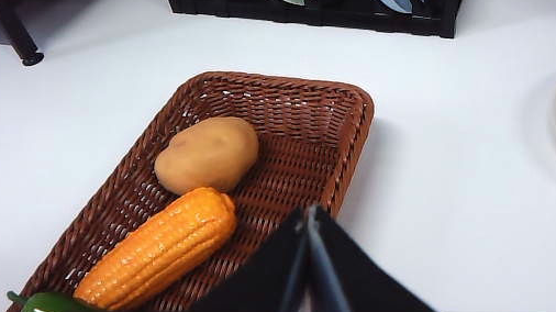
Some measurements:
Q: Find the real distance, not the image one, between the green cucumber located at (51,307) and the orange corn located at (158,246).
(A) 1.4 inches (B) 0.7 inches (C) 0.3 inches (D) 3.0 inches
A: D
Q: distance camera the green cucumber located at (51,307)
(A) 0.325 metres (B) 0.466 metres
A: A
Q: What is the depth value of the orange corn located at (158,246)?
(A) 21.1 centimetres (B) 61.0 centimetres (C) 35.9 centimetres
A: C
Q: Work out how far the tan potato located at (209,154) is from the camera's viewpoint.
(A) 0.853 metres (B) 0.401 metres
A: B
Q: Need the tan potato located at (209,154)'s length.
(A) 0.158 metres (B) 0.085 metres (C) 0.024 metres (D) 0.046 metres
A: B
